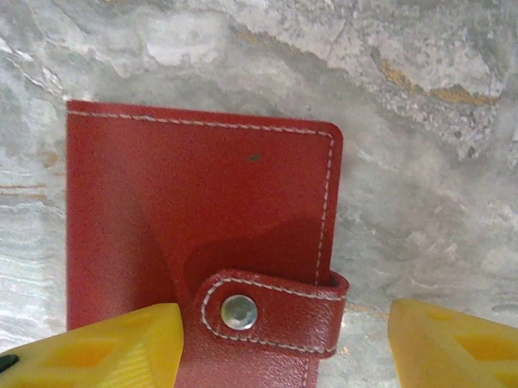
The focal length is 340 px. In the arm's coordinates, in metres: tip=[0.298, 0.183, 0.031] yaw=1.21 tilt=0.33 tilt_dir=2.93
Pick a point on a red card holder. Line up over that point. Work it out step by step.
Red card holder: pixel (199, 210)
Going straight down, the gripper lands at: (286, 318)
Gap right in the image ≈ -0.022 m
Gap up in the image ≈ 0.030 m
Image right, in the arm's axes = (cos(yaw), sin(yaw)) = (cos(1.21), sin(1.21)) = (0.353, 0.936)
Image up, in the arm's axes = (-sin(yaw), cos(yaw)) = (-0.936, 0.353)
Move = gap right × image right + gap up × image up = -0.022 × (0.353, 0.936) + 0.030 × (-0.936, 0.353) = (-0.036, -0.010) m
New position = tip + move = (0.298, 0.183) + (-0.036, -0.010) = (0.262, 0.173) m
Length of the move = √((-0.036)² + (-0.010)²) = 0.037 m
Lined up before moving (within 0.02 m)? 0.037 ≥ 0.02, so no
